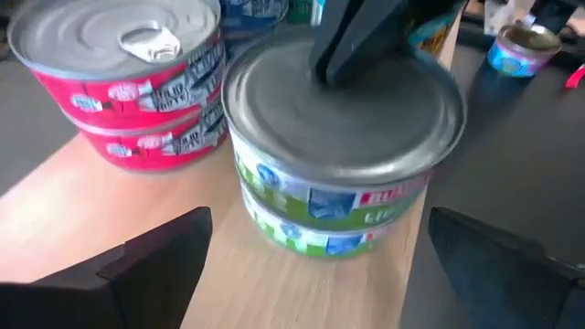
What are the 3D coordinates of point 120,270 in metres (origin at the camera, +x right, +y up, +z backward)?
(-0.036, -0.021, -0.061)

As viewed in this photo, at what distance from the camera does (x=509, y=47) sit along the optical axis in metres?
0.434

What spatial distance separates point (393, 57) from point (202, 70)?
8.9cm

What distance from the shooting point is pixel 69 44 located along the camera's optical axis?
0.129m

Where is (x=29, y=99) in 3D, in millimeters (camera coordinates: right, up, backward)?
(-361, 93, -398)

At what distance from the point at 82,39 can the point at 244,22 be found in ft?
0.300

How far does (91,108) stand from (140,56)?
3.3 centimetres

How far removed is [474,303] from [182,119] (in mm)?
142

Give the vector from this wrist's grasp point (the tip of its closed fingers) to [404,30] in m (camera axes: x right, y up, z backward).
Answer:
(0.038, 0.079, -0.020)

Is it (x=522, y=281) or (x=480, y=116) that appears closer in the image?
(x=522, y=281)

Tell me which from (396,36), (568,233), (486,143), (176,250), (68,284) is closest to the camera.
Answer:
(68,284)

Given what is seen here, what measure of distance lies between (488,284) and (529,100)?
0.454 metres

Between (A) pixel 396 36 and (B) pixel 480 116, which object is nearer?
(A) pixel 396 36

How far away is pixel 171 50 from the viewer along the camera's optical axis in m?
0.131

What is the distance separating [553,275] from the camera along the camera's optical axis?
6.1cm

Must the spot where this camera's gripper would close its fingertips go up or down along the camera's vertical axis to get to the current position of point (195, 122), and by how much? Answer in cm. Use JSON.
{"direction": "up", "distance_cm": 4.3}

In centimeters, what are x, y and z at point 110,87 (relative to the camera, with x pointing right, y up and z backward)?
(-7.7, 3.3, -12.2)

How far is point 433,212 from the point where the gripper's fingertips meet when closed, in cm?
4.0

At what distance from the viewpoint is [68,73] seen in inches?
4.62

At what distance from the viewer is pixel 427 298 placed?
25.6cm

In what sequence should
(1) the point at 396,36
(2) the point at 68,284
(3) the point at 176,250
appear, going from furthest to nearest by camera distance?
(1) the point at 396,36 > (3) the point at 176,250 > (2) the point at 68,284

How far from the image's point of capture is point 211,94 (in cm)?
15.6

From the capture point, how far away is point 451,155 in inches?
13.83

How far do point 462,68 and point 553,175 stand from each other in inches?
7.96

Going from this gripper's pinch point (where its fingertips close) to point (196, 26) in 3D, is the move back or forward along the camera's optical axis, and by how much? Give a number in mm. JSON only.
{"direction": "forward", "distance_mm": 32}

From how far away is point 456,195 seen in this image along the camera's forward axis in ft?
1.045

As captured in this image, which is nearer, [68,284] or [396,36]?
[68,284]
